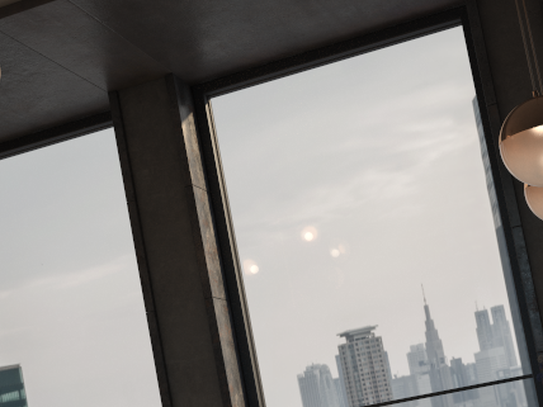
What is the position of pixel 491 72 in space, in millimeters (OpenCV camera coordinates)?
(1050, -612, 5500)

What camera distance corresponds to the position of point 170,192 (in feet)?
19.4

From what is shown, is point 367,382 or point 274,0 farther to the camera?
point 367,382

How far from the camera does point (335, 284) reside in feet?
19.2

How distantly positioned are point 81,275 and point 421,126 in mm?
2054

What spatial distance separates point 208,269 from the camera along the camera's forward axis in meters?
5.77

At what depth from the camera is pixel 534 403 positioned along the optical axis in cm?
543

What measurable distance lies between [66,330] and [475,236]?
233 centimetres

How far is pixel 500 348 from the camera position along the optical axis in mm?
5530

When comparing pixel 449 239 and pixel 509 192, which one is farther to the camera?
pixel 449 239

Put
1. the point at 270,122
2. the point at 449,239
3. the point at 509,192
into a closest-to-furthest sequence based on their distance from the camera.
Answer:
the point at 509,192 < the point at 449,239 < the point at 270,122

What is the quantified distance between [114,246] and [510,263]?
2.18 m

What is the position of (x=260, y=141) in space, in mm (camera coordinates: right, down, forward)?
(-58, -324, 6100)

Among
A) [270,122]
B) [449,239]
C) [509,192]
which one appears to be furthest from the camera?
[270,122]

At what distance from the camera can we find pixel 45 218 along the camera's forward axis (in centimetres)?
644

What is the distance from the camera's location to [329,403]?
5.75 meters

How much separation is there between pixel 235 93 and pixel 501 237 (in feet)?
5.39

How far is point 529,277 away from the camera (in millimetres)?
5250

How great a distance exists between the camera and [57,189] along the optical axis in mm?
6441

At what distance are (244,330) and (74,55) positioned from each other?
1.64 metres

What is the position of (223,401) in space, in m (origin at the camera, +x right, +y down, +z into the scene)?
(-0.24, 1.00, 5.62)

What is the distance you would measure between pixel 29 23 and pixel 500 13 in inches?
86.7
